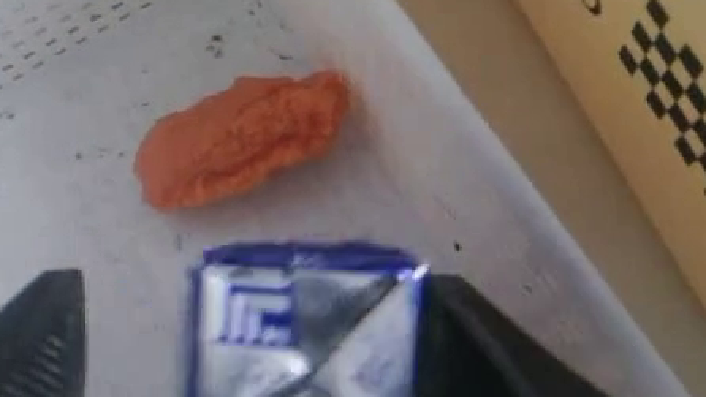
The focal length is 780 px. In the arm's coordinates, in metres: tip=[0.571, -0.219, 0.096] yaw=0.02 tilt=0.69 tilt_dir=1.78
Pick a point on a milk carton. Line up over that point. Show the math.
Milk carton: pixel (309, 386)
Where the gripper would land: (278, 335)
Gap right in the picture ≈ 0.006 m
Gap up in the picture ≈ -0.009 m
Picture right, in the arm's axes = (cos(yaw), sin(yaw)) = (cos(0.02), sin(0.02)) = (1.000, 0.020)
Picture up, in the arm's axes = (-sin(yaw), cos(yaw)) = (-0.020, 1.000)
Move = gap right × picture right + gap up × picture up = 0.006 × (1.000, 0.020) + (-0.009) × (-0.020, 1.000) = (0.006, -0.009) m
Target = tip + move = (0.571, -0.219) + (0.006, -0.009) = (0.577, -0.228) m
Distance to move = √(0.006² + (-0.009)²) = 0.011 m
Lined up already (within 0.02 m)? 0.011 < 0.02, so yes
